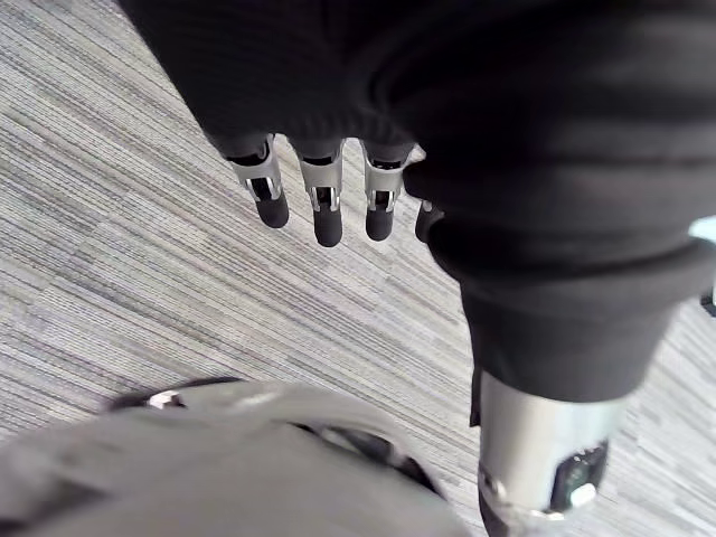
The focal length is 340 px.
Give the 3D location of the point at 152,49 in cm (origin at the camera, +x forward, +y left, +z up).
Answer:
(7.2, 4.6, 5.0)

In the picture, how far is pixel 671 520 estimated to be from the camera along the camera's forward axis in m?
0.988

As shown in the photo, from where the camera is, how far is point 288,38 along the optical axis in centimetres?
6.2

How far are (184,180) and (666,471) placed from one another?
4.916 ft

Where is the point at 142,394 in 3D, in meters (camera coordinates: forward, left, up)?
(0.491, 0.326, -0.164)

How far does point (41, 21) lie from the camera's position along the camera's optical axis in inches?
19.78

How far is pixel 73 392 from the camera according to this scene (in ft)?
1.500

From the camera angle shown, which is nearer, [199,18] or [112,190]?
[199,18]

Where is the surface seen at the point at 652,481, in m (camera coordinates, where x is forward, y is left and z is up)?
(0.975, -0.839, -0.586)

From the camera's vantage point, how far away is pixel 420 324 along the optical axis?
717 mm

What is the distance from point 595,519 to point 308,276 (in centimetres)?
94.7

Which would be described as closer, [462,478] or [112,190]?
[112,190]

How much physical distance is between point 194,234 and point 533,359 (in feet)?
1.923

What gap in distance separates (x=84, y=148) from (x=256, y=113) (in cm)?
59.9

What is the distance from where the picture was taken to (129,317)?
497 mm

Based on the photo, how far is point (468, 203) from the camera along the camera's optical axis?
60 mm

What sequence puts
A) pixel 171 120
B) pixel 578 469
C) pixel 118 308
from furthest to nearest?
pixel 171 120 → pixel 118 308 → pixel 578 469

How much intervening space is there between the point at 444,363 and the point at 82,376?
2.044 feet

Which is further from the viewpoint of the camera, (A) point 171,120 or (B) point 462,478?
(B) point 462,478

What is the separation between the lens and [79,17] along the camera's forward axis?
0.527 meters

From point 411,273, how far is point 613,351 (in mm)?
668

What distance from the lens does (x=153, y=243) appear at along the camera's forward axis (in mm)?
526

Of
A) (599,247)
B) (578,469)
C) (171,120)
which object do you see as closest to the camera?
(599,247)
